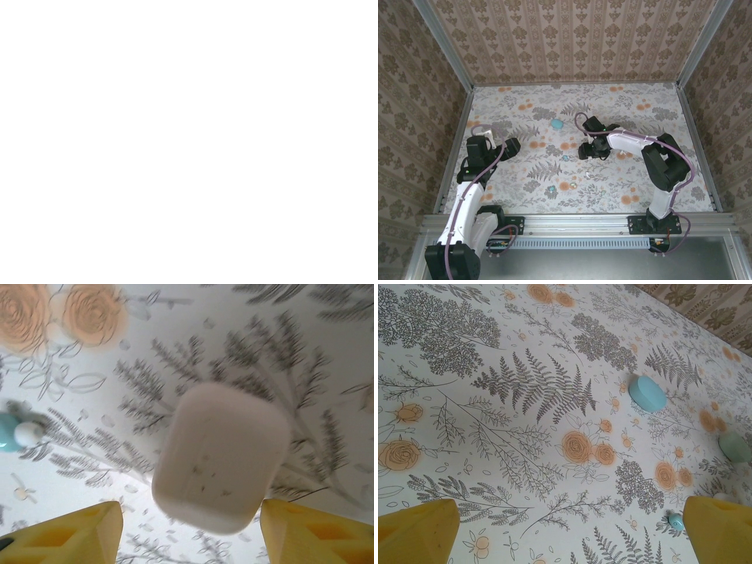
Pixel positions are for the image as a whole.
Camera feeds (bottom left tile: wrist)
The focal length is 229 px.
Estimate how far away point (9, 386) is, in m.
0.120
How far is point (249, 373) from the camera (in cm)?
9.1
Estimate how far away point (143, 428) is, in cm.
10.8
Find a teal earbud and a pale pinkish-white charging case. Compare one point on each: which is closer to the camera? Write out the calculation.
Teal earbud: pixel (14, 432), depth ≈ 11.3 cm
Pale pinkish-white charging case: pixel (222, 455), depth ≈ 8.2 cm
Compare the depths: 8.2 < 11.3
Closer: pale pinkish-white charging case
